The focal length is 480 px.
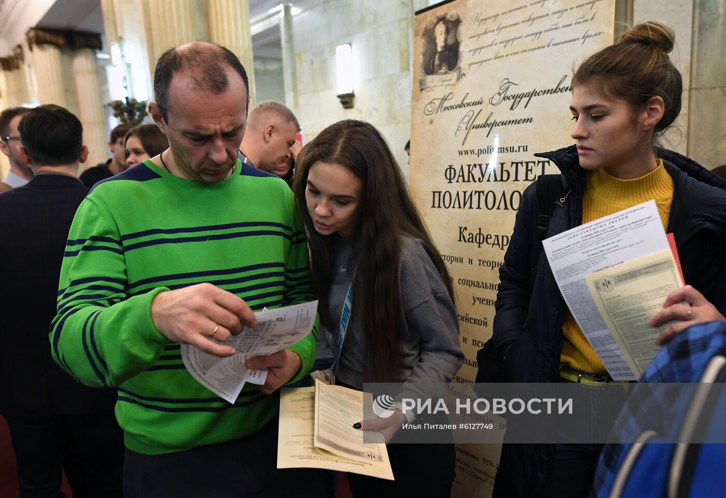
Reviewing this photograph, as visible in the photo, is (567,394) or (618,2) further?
(618,2)

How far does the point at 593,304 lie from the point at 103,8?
270 inches

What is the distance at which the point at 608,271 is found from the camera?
1149 mm

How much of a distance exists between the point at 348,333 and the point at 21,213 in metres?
1.54

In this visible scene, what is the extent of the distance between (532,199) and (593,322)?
0.43 metres

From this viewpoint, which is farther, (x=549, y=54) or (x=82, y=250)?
(x=549, y=54)

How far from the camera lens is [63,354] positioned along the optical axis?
996mm

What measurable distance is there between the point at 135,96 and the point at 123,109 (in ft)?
0.74

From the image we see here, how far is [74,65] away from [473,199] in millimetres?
11861

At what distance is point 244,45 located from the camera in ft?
17.1

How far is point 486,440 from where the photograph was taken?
230cm

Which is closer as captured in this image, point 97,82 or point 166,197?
point 166,197

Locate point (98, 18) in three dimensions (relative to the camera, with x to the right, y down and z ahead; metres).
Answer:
(-5.59, -4.86, 10.09)

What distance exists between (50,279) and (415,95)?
196cm

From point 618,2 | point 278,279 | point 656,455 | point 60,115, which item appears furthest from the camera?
point 60,115

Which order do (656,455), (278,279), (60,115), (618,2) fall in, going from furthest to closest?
(60,115), (618,2), (278,279), (656,455)

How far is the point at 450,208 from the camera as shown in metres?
2.44

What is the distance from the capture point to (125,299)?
108 cm

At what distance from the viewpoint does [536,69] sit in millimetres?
2014

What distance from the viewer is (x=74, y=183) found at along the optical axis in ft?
7.06

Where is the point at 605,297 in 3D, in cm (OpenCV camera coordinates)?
(59, 12, 117)

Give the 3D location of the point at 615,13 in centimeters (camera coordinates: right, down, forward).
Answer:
(93, -86, 176)

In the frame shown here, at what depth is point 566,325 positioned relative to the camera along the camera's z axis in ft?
4.55
